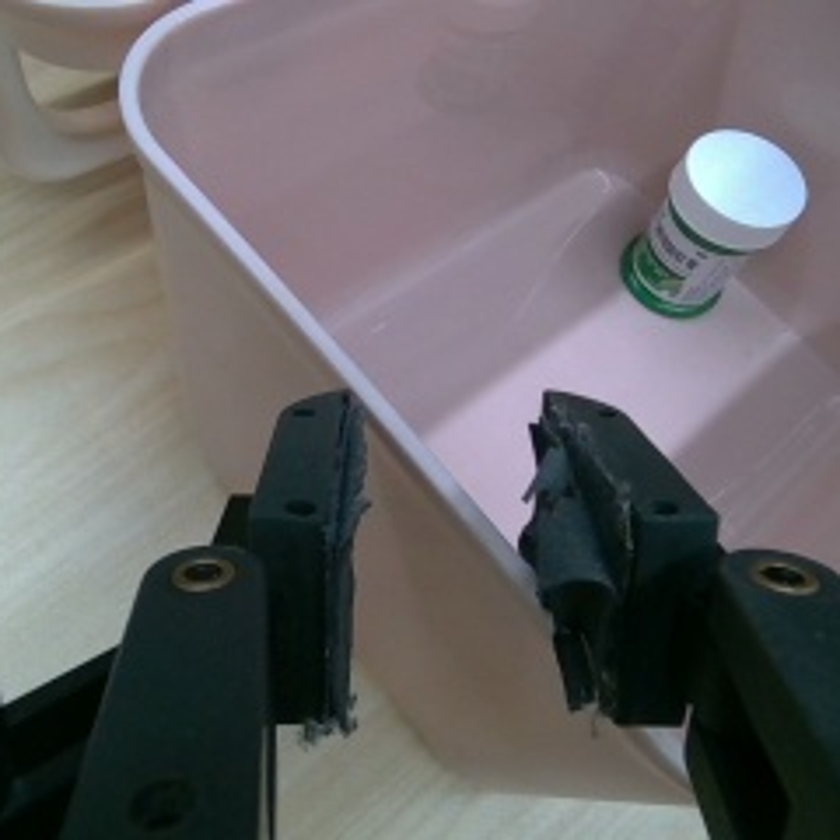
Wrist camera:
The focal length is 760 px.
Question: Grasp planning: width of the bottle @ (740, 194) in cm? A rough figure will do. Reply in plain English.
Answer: For the bottle @ (740, 194), the width is 3cm.

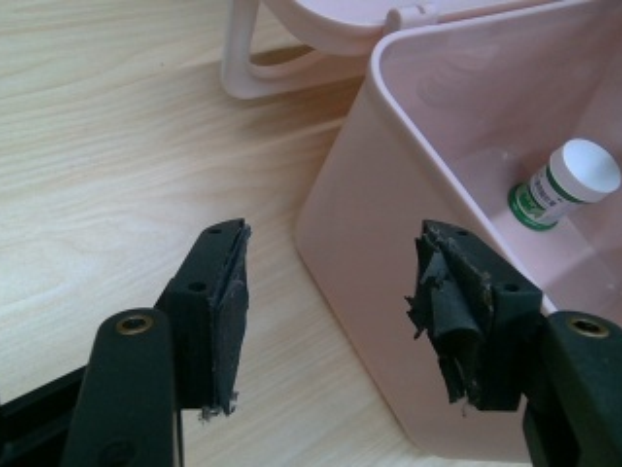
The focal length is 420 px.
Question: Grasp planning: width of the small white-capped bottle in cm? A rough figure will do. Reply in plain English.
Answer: For the small white-capped bottle, the width is 3cm.

